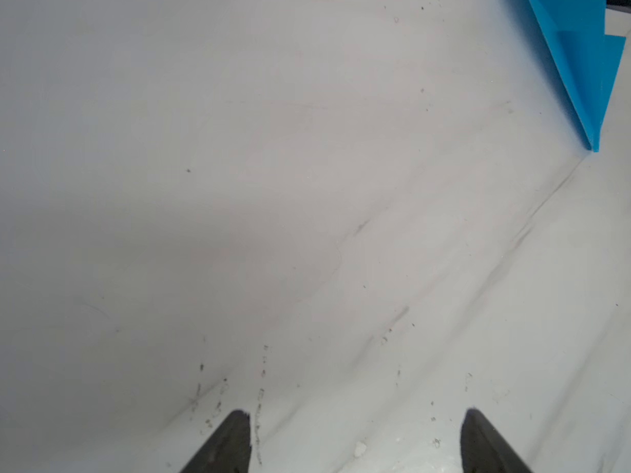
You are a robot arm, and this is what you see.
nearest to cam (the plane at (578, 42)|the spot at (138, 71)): the spot at (138, 71)
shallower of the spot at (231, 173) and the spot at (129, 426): the spot at (129, 426)
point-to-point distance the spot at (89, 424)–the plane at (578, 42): 391 mm
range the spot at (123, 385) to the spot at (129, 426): 16 mm
